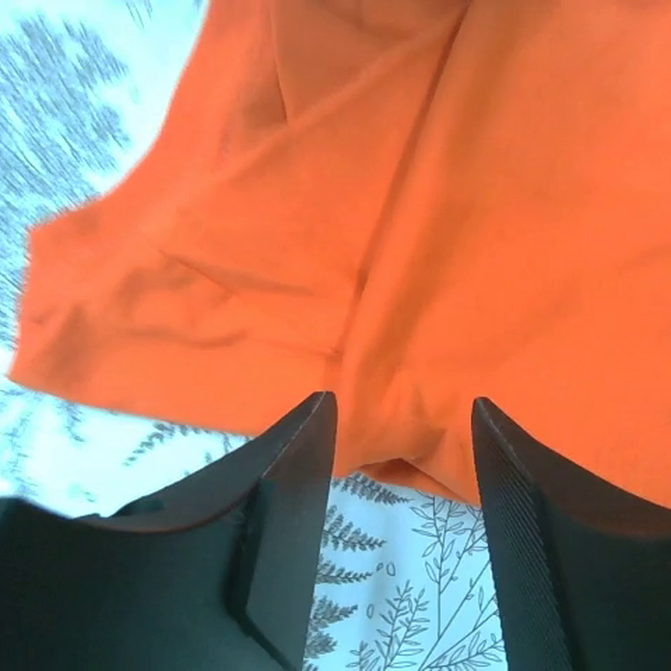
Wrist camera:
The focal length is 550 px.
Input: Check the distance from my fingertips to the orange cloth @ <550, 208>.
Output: approx 94 mm
